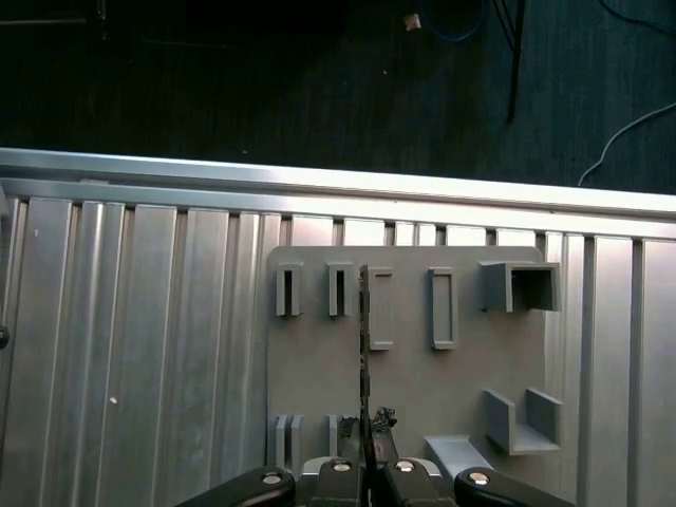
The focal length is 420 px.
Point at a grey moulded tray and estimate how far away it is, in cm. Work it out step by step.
Pixel: (456, 359)
Edges: (269, 366), (543, 365)
Span in the image = √((543 − 269)² + (366 − 365)²) = 274 px
True span ≈ 20.4 cm
Depth = focal length × true span ÷ span in the image = 420 × 20.4 ÷ 274 = 31.3 cm
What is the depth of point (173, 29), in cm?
112.6
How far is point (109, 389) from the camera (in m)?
0.304
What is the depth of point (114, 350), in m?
0.305
